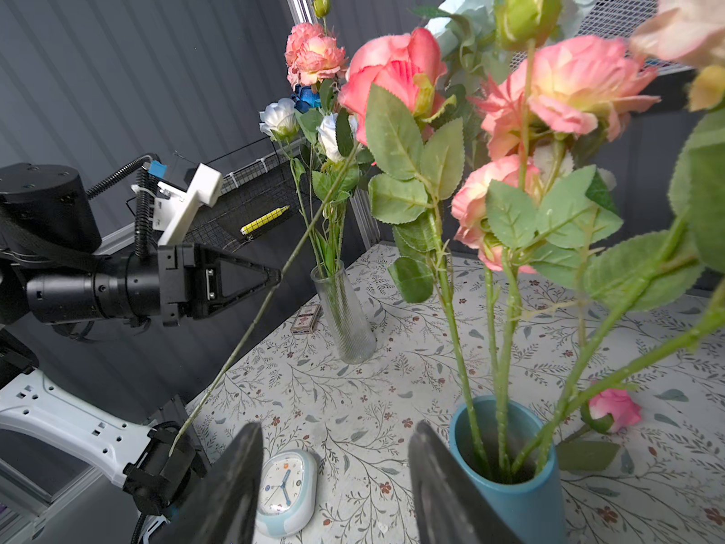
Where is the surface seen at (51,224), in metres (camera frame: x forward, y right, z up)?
(0.203, -0.228, 0.032)

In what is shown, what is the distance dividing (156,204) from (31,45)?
0.526m

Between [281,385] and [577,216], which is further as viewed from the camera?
[281,385]

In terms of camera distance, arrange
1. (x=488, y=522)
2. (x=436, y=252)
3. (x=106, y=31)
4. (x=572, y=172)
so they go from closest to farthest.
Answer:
(x=488, y=522), (x=572, y=172), (x=436, y=252), (x=106, y=31)

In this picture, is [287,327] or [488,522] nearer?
[488,522]

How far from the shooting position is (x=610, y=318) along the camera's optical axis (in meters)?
0.174

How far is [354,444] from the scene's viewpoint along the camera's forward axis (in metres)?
0.503

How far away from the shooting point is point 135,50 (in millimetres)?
559

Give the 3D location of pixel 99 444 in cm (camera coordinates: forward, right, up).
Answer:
(38.1, -35.1, -21.5)

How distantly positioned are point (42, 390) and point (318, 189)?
45.5 cm

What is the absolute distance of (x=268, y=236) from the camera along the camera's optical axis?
831mm

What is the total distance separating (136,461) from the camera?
39.7 cm

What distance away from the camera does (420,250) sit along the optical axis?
0.232 m

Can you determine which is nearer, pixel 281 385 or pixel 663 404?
pixel 663 404

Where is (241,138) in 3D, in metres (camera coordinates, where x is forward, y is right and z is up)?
(0.729, -0.304, 0.312)

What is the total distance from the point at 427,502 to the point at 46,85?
79.0 centimetres

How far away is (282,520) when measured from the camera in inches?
16.16

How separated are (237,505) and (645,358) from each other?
0.193m

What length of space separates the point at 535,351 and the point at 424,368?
0.186 m

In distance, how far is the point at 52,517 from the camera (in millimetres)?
554

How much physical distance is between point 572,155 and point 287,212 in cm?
59.3

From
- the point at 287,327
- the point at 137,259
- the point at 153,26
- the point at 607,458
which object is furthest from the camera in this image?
the point at 287,327

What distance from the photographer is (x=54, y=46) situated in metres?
0.481
